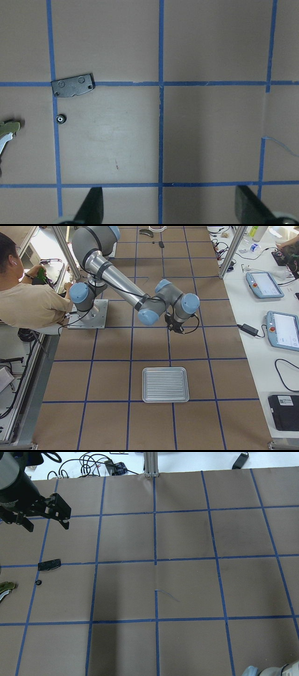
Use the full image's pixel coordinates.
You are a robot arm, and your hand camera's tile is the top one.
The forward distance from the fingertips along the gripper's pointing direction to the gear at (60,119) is 33.0 cm.
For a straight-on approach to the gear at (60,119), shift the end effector 21.8 cm to the left and 0.5 cm up.
